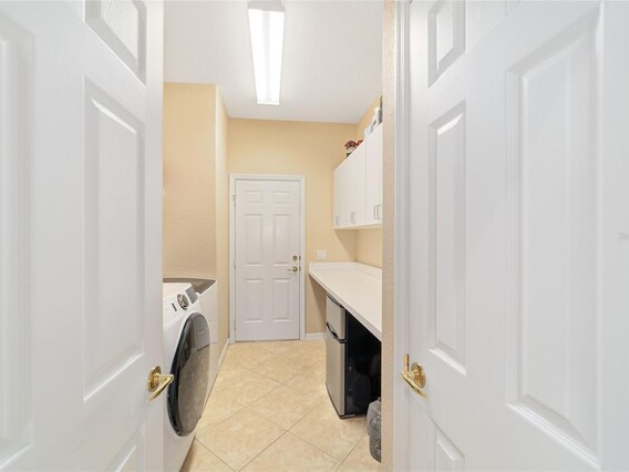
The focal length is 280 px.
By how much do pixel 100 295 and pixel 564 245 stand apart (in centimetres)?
84

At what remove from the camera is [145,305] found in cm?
73

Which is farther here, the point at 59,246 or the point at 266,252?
the point at 266,252

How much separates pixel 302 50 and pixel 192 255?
2061 mm

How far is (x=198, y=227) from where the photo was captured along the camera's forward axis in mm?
2695

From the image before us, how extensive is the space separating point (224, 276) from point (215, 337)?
2.63ft

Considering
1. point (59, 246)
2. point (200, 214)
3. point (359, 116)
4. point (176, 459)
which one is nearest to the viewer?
point (59, 246)

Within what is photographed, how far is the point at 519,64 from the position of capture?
51cm

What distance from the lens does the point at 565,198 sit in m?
0.44

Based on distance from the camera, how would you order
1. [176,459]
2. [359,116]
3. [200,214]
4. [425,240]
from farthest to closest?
[359,116], [200,214], [176,459], [425,240]

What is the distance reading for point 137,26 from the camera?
27.9 inches

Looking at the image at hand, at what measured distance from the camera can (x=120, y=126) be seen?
626mm

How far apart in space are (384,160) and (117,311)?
0.96 m

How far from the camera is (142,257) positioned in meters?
0.71

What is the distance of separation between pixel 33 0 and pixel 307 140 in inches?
131

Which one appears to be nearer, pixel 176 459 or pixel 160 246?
pixel 160 246

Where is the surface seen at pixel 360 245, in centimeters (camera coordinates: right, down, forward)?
(58, 12, 360)

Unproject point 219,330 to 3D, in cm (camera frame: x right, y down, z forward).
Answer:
(-98, 97, 281)

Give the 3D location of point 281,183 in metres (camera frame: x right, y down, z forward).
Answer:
(-0.43, -0.68, 3.56)

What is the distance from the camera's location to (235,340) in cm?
342

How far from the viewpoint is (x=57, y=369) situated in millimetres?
448

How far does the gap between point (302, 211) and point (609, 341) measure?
3288 mm

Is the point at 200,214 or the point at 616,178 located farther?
the point at 200,214
